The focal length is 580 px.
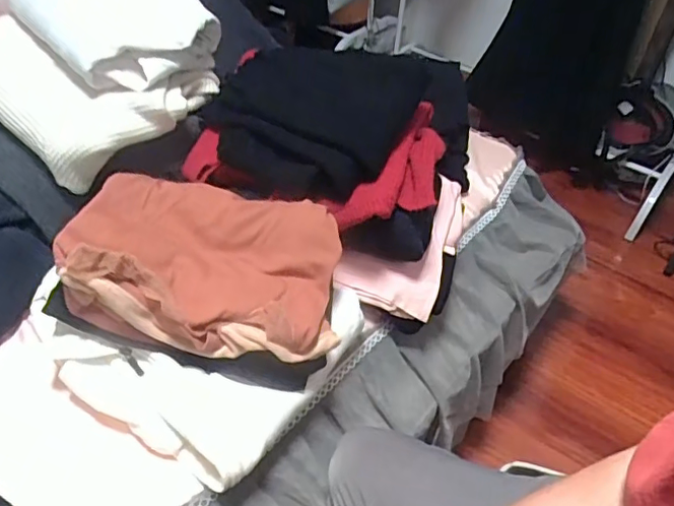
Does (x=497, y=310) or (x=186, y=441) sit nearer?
(x=186, y=441)

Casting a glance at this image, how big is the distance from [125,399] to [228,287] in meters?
0.154

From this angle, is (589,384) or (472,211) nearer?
(472,211)

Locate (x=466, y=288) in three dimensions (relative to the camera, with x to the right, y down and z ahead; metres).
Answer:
(0.197, 0.053, 0.886)

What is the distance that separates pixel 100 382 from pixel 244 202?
0.249 m

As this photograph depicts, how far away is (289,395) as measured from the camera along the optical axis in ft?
2.072

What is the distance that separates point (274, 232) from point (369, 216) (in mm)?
111

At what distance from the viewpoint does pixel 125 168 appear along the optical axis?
0.820 metres

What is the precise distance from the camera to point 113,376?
60.2cm

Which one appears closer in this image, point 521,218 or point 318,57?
point 318,57

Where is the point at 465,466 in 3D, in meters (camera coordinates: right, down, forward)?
(0.123, 0.205, 0.558)

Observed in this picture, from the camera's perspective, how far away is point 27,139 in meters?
0.712

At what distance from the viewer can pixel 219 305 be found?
1.958 feet

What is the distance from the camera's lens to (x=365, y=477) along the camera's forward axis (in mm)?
566

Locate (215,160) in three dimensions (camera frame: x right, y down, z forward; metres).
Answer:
(-0.159, -0.122, 0.765)

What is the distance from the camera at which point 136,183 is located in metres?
0.670

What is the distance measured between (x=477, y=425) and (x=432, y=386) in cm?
39.2

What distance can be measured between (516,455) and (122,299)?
2.855ft

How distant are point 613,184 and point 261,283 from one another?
1.505 meters

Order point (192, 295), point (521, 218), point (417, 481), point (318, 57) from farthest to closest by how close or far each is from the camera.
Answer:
point (521, 218) → point (318, 57) → point (192, 295) → point (417, 481)

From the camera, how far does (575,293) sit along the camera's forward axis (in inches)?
55.68

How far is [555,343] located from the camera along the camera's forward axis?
1327 mm

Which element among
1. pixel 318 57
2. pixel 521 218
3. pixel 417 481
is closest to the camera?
pixel 417 481
